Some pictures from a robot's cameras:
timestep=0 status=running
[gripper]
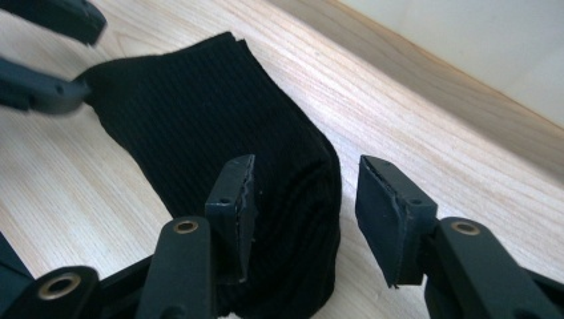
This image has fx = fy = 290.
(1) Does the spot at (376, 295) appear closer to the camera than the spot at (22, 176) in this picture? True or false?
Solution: true
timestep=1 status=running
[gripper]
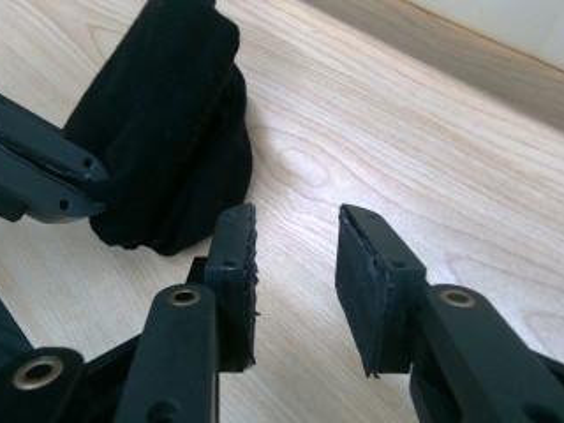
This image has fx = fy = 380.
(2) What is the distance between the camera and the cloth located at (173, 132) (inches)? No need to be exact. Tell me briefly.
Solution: I'd say 5in.
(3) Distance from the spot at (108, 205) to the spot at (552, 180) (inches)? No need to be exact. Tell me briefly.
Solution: The distance is about 6in.
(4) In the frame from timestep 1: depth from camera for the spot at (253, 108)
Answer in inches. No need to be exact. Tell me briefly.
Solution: The camera is 7in from the spot at (253, 108).
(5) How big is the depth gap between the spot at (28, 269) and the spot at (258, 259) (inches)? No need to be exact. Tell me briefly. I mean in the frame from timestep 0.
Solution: Just about 2in.
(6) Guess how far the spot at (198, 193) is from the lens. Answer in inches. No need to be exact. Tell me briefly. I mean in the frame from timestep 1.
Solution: It's 6in away.
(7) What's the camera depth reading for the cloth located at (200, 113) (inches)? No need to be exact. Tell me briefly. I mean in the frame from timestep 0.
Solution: It's 6in away.
